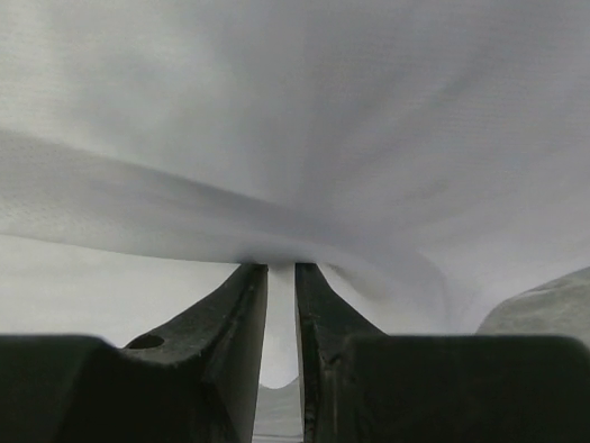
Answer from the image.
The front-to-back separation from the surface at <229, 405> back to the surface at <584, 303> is 146 mm.
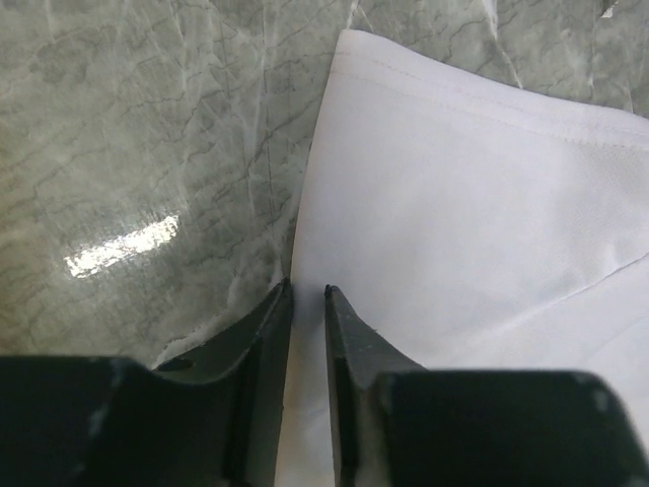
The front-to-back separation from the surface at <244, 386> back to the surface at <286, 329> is 57 mm.
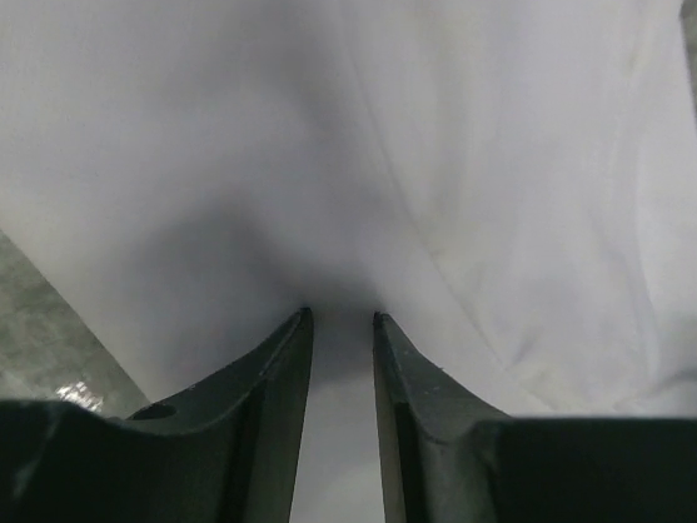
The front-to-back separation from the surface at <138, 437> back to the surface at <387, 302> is 123 mm.
